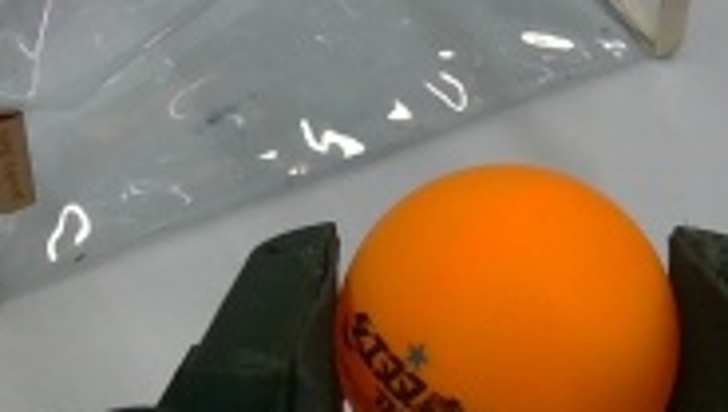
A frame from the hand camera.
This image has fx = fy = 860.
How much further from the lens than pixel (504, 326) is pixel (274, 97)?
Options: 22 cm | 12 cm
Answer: 22 cm
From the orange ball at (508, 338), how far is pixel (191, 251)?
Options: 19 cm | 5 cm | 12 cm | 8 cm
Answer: 19 cm
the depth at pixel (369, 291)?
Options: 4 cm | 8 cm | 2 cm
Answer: 8 cm
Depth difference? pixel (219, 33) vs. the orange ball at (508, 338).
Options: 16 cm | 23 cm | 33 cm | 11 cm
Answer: 23 cm
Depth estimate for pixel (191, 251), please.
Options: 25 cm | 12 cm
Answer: 25 cm
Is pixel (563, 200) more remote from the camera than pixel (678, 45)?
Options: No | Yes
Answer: No
